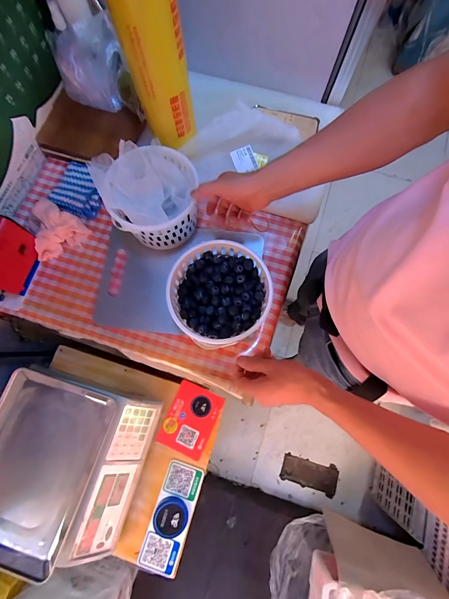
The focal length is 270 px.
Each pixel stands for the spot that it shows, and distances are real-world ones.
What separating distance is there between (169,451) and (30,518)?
0.285 metres

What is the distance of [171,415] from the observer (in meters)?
0.674

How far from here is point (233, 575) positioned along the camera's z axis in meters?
1.102

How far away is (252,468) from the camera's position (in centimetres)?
123.2

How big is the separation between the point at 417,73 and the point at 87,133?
626 millimetres

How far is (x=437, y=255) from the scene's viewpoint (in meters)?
0.244

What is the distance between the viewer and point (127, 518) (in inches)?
24.18

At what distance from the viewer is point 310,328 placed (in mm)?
575

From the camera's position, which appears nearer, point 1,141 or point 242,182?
point 242,182

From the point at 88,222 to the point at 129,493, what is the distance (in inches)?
24.58

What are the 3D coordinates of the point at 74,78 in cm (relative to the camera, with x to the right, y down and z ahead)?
(-33.1, -48.9, 59.6)

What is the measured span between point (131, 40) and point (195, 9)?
46.9 cm

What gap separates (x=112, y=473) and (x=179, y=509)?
17.7 centimetres

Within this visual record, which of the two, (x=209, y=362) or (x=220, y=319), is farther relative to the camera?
(x=209, y=362)

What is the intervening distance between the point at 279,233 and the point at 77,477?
66.3cm

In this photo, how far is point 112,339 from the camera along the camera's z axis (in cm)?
54.9

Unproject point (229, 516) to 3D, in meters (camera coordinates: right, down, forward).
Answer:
(0.019, 0.916, 1.137)

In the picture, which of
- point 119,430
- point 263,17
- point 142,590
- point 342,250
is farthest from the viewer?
point 142,590

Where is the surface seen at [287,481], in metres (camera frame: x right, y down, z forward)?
(0.286, 0.824, 1.224)

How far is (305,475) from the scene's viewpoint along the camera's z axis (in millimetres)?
1231

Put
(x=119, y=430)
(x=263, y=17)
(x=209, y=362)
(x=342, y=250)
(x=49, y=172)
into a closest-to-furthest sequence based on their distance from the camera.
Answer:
(x=342, y=250), (x=209, y=362), (x=119, y=430), (x=49, y=172), (x=263, y=17)

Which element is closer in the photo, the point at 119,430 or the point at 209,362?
the point at 209,362

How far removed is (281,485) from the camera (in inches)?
48.00
